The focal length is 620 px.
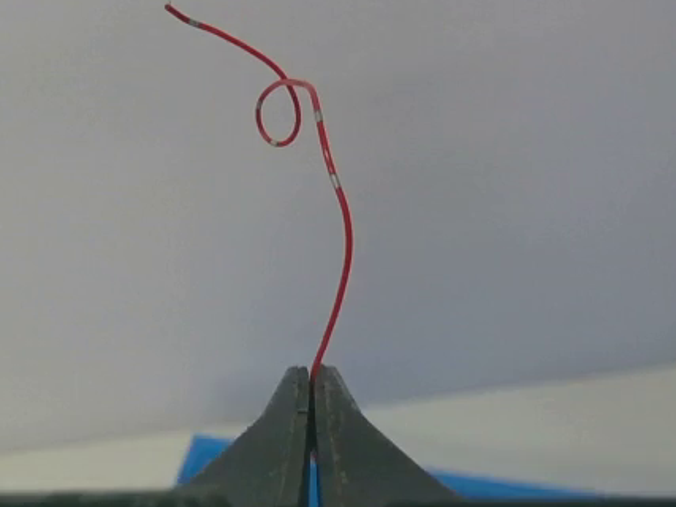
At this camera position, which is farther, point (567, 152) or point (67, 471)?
point (67, 471)

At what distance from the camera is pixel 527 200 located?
39.8 cm

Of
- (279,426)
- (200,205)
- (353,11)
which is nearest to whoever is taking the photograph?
(279,426)

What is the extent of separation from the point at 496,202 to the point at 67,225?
0.285 metres

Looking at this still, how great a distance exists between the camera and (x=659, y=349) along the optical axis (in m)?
0.512

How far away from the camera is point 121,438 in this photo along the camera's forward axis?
2.091 feet

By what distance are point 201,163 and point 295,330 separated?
174 millimetres

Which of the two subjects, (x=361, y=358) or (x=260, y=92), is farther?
(x=361, y=358)

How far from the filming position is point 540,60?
330 mm

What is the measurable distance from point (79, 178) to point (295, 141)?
0.139m

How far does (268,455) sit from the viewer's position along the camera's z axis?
0.089m

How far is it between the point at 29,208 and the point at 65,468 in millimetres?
355

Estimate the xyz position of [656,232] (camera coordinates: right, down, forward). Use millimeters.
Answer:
(211, -14, 417)

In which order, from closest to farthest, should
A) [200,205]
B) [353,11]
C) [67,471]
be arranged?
[353,11]
[200,205]
[67,471]

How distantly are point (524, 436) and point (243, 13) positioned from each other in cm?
40.2

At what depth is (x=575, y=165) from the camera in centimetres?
37.7

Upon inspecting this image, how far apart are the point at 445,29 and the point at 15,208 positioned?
0.293 metres

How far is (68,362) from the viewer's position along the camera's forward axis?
1.757 ft

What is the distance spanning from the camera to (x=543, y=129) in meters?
0.359

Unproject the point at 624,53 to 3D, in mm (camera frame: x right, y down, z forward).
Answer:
(145, -101, 326)

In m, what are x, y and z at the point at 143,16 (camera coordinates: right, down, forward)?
(-0.097, -0.117, 0.313)

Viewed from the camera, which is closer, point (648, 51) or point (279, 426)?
point (279, 426)

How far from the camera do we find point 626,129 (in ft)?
1.177
